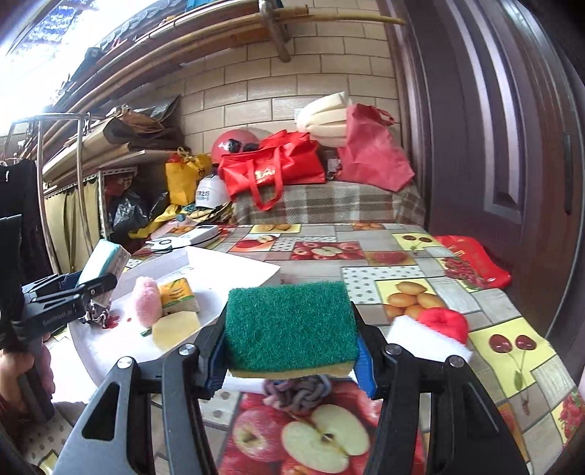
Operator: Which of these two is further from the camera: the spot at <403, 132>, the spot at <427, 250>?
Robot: The spot at <403, 132>
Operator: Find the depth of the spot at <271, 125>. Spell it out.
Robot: One hundred six centimetres
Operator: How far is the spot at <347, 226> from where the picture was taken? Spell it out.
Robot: Sixty-eight centimetres
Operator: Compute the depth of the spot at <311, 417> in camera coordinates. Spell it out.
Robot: Fifteen centimetres
